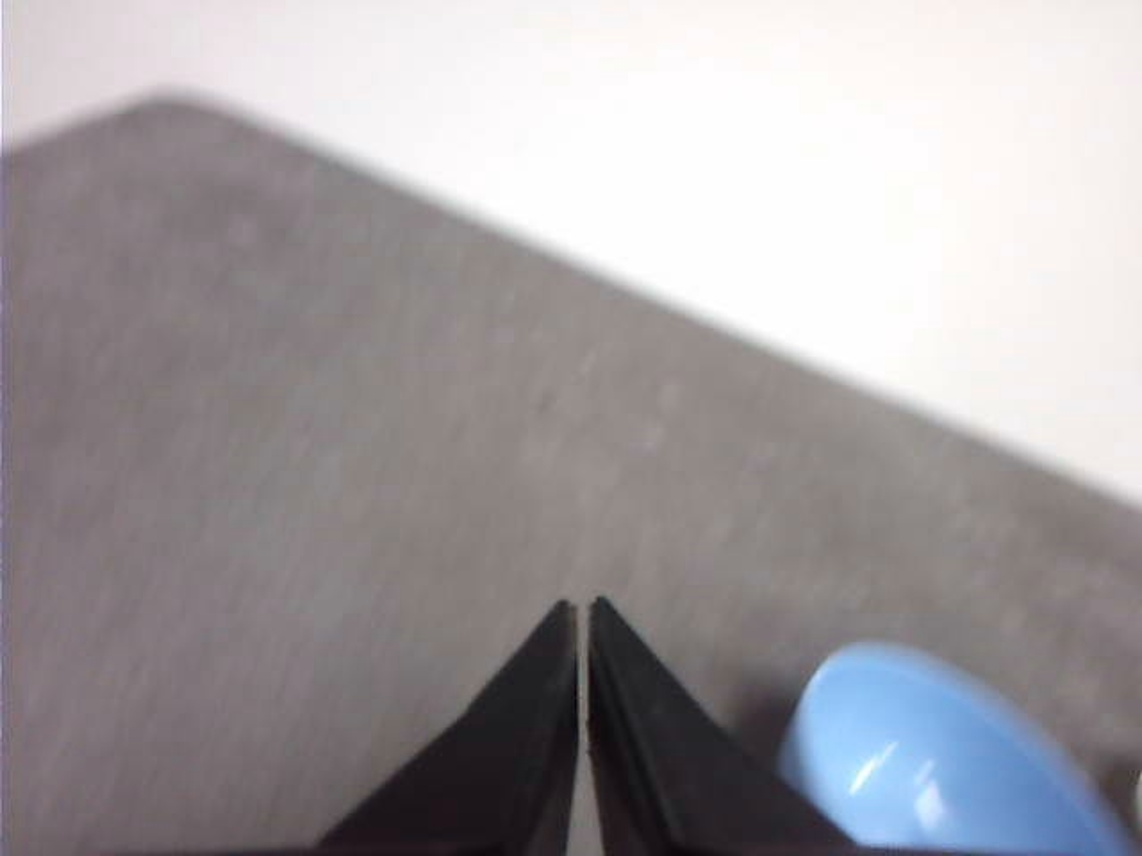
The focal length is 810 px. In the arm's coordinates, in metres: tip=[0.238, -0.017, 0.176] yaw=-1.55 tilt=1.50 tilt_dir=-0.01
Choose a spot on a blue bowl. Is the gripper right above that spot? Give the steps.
Blue bowl: at (937, 760)
Where the gripper would land: below the picture
Error right in the picture ~ 0.198 m
Error up in the picture ~ 0.139 m
Picture right, in the arm's axes = (cos(yaw), sin(yaw)) = (cos(-1.55), sin(-1.55)) = (0.021, -1.000)
Picture up, in the arm's axes = (-sin(yaw), cos(yaw)) = (1.000, 0.021)
Move = error right * picture right + error up * picture up = 0.198 * (0.021, -1.000) + 0.139 * (1.000, 0.021) = (0.143, -0.195) m
Goal = tip + move = (0.238, -0.017) + (0.143, -0.195) = (0.381, -0.212) m
Distance to move = sqrt(0.143**2 + (-0.195)**2) = 0.242 m
Lined up (within 0.02 m)? 0.242 >= 0.02, so no
